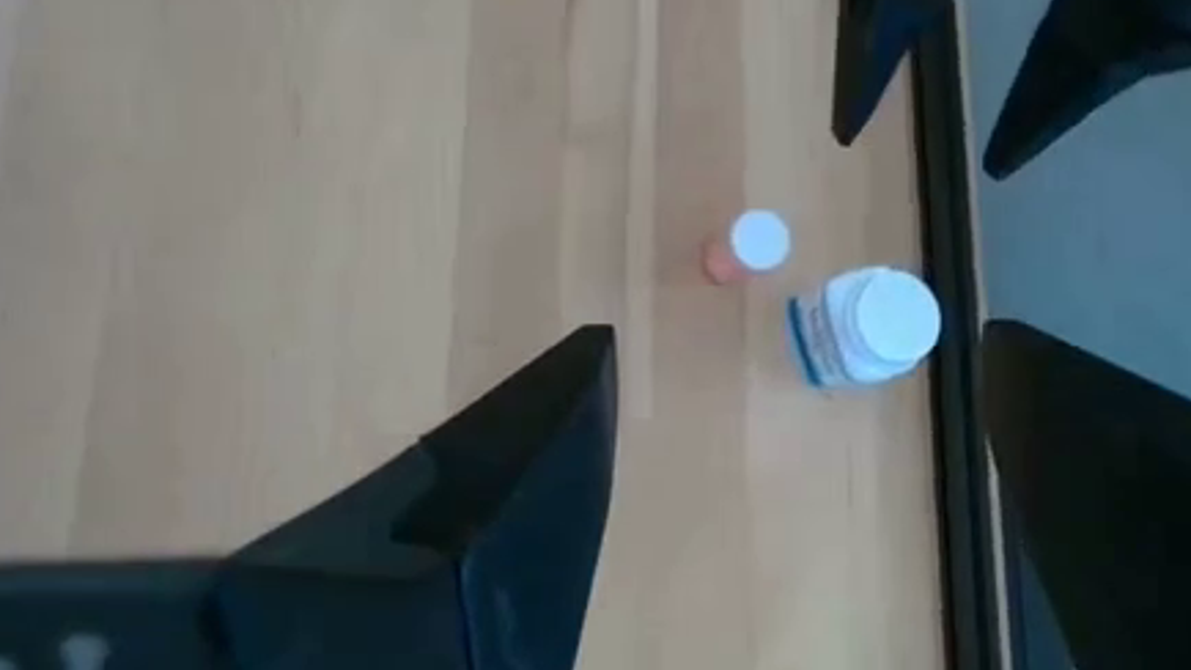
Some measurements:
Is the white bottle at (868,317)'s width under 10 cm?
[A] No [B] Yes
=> [B]
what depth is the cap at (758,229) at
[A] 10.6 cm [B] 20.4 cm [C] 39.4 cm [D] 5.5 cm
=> [C]
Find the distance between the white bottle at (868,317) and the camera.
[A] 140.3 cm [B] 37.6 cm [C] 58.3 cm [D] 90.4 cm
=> [B]
